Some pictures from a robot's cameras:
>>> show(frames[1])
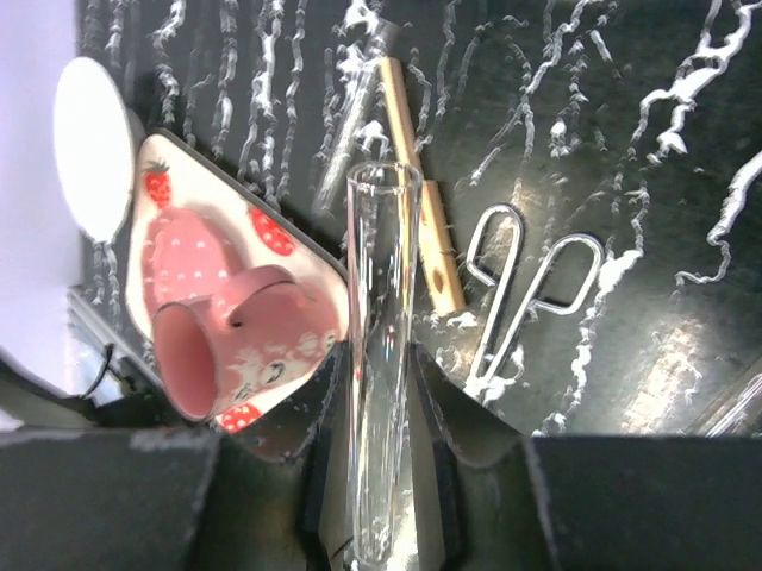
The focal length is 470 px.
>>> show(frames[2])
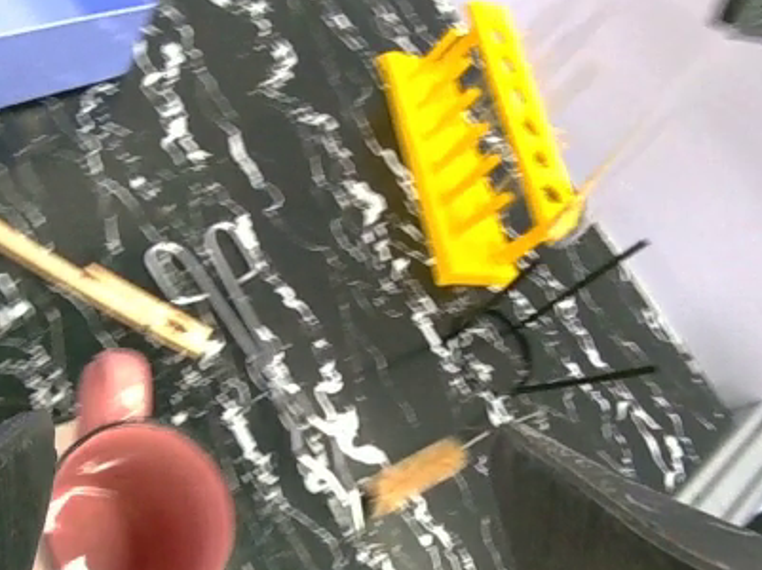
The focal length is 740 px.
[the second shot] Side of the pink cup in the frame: left.
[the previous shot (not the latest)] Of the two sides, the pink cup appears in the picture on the left.
